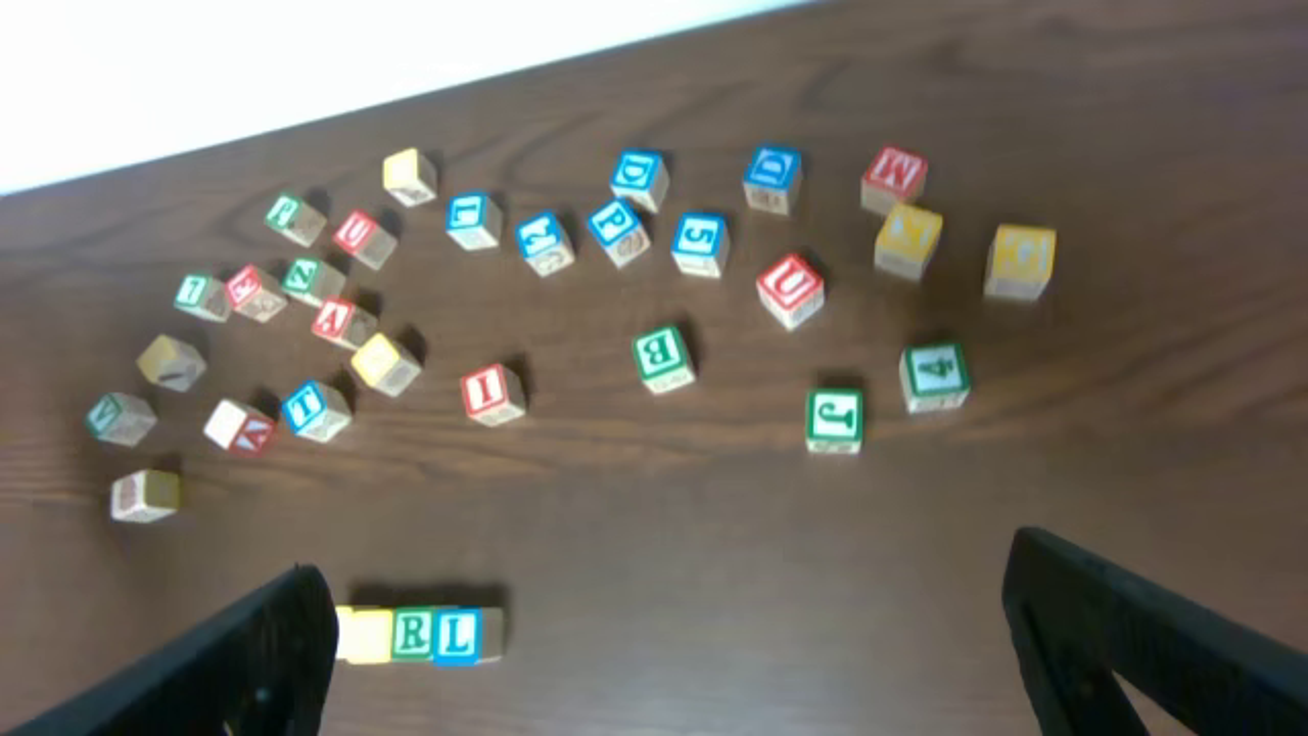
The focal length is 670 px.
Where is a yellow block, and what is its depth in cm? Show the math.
Location: (364, 645)
Opposite edges: (365, 610), (365, 663)
Span in pixels = 663 − 610 = 53 px
Physical span ≈ 3.1 cm
Depth = focal length × physical span / span in pixels = 670 × 3.1 / 53 = 39.2 cm
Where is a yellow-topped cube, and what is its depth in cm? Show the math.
Location: (405, 170)
Opposite edges: (401, 151), (418, 204)
Span in pixels = √((418 − 401)² + (204 − 151)²) = 56 px
Physical span ≈ 4.2 cm
Depth = focal length × physical span / span in pixels = 670 × 4.2 / 56 = 50.2 cm
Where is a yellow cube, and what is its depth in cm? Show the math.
Location: (910, 232)
Opposite edges: (895, 274), (917, 208)
Span in pixels = √((917 − 895)² + (274 − 208)²) = 70 px
Physical span ≈ 4.1 cm
Depth = focal length × physical span / span in pixels = 670 × 4.1 / 70 = 39.2 cm
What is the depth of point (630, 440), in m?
0.435
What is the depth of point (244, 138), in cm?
64.5
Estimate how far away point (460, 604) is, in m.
0.430
